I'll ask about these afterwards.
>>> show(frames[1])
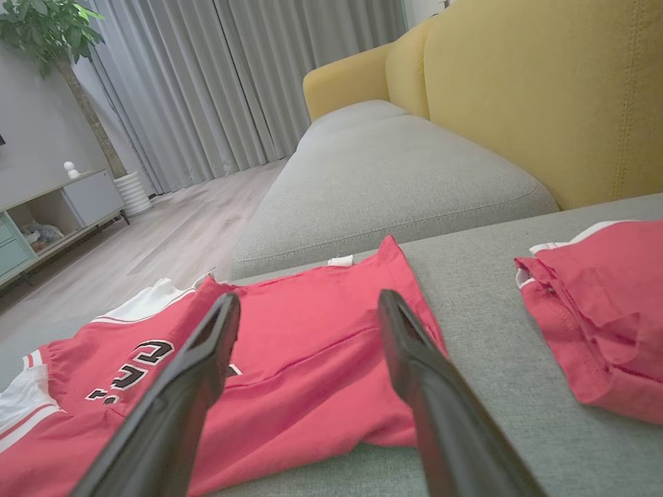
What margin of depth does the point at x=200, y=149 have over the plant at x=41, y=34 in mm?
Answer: About 1189 mm.
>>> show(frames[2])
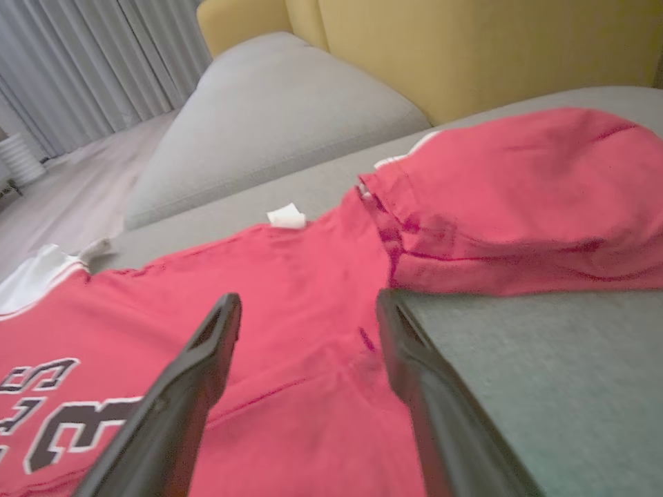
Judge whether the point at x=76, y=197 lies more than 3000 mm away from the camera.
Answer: no
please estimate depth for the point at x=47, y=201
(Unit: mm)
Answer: Maybe 2024 mm.
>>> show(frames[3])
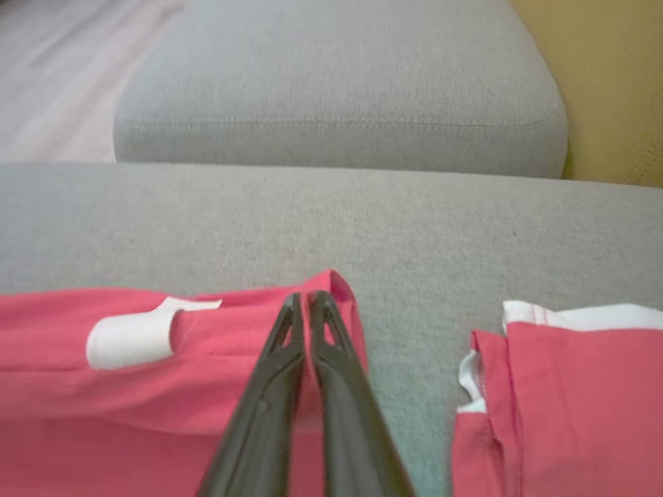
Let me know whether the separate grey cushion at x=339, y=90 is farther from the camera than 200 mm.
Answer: yes
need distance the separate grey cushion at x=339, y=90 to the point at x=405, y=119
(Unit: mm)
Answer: About 77 mm apart.
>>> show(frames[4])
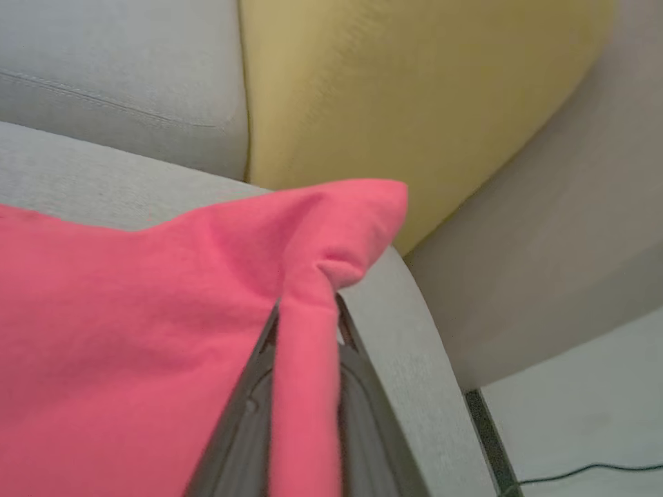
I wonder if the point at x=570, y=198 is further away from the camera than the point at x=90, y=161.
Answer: yes
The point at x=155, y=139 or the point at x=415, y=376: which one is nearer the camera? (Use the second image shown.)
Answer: The point at x=415, y=376 is closest.
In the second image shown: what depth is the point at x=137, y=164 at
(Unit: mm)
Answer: It's 2069 mm away.
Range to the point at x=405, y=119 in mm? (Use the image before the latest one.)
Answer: The depth is 370 mm.
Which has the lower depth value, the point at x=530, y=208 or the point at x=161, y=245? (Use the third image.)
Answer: Should be the point at x=161, y=245.
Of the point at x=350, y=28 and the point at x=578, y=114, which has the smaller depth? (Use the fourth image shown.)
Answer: Going with the point at x=350, y=28.
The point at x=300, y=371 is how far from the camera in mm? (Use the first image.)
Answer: Somewhere near 208 mm.
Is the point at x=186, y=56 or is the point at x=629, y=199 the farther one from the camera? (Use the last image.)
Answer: The point at x=186, y=56, I'd say.
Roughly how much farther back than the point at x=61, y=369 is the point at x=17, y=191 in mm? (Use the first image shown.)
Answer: Looks like 1924 mm.
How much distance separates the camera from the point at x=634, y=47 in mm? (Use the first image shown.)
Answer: Estimated at 403 mm.
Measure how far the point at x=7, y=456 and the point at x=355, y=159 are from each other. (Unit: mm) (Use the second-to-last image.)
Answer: 358 mm or so.
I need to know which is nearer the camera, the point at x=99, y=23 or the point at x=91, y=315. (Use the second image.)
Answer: The point at x=91, y=315 is closer to the camera.
